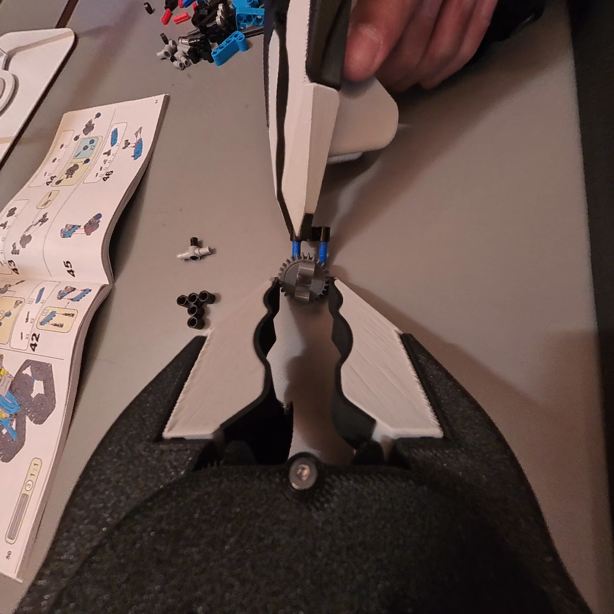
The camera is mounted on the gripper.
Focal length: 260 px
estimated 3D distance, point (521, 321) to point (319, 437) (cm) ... 11.7
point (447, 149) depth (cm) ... 16.0
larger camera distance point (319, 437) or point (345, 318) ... point (319, 437)
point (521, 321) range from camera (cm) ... 12.8
